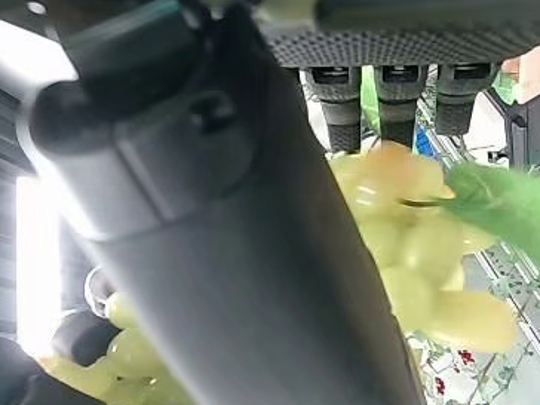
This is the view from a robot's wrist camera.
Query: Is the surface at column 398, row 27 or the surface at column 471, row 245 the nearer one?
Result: the surface at column 398, row 27
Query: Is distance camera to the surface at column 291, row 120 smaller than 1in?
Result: no
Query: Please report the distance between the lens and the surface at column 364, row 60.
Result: 3.4in
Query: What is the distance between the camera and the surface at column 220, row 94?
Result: 2.1in
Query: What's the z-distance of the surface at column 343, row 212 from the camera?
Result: 2.6in
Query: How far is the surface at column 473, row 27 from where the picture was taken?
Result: 2.5in
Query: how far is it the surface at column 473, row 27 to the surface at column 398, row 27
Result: 0.5in
